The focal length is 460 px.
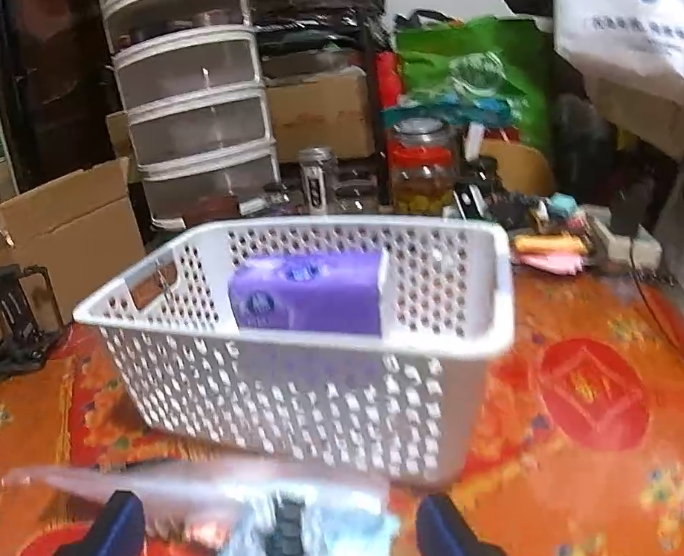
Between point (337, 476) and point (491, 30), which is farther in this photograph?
point (491, 30)

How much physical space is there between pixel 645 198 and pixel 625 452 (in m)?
0.71

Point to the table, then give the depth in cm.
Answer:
(621, 514), 24.1 cm

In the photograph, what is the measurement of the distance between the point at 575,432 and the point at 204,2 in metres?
0.77

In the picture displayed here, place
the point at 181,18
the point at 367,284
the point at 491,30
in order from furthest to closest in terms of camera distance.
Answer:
the point at 491,30, the point at 181,18, the point at 367,284

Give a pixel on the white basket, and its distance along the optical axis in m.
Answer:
(307, 416), 0.270 m

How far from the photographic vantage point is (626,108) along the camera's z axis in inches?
26.58

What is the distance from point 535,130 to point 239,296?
944 mm

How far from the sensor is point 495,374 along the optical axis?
0.39m

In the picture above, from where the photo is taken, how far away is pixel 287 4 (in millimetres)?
993

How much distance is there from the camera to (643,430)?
12.17 inches

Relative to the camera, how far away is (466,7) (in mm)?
1197

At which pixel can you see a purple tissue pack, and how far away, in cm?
[307, 299], 34.9 cm

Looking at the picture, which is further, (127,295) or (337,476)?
(127,295)

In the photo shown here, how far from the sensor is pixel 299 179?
727 mm

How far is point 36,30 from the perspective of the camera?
0.89 metres

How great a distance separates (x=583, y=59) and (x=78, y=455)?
2.792ft

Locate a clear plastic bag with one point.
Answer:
[186, 482]

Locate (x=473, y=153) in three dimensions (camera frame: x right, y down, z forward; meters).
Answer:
(0.317, -0.307, 1.041)

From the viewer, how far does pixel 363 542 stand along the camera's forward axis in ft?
0.72

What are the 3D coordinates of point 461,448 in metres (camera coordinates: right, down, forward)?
(0.076, 0.101, 0.260)
